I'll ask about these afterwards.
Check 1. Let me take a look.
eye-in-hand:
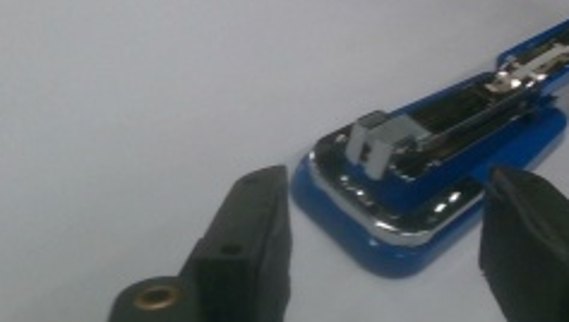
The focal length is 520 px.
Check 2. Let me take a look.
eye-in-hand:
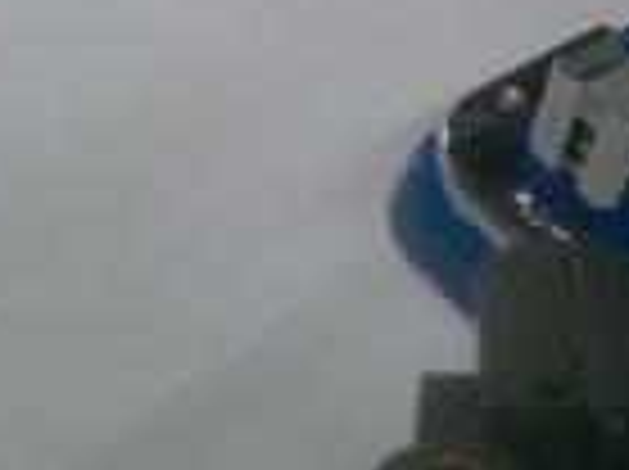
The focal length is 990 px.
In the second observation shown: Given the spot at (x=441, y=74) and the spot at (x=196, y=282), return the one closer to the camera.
spot at (x=196, y=282)
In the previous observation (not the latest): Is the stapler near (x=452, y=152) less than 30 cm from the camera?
Yes.
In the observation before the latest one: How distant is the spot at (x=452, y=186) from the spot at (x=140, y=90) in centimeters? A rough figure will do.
13
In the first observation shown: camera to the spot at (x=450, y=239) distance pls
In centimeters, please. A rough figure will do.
18
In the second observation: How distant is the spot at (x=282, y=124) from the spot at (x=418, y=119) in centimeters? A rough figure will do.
2
